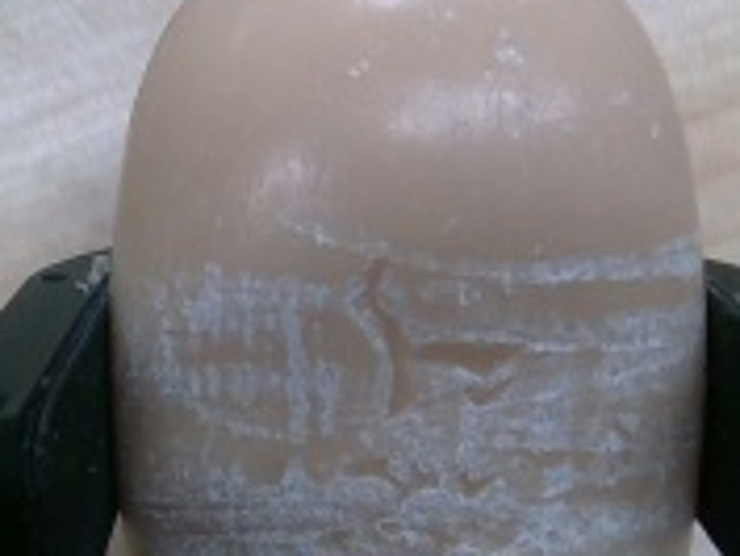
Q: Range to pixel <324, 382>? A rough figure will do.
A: 7 centimetres
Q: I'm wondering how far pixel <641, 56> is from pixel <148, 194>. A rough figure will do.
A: 4 centimetres
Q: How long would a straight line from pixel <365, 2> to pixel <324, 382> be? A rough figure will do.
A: 3 centimetres
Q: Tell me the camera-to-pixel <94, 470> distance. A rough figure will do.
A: 8 centimetres
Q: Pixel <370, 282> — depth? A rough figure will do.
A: 7 centimetres
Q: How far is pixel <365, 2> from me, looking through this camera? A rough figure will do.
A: 7 centimetres
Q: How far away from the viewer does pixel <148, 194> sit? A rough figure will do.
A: 7 centimetres
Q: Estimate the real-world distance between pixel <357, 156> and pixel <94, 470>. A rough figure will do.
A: 4 centimetres
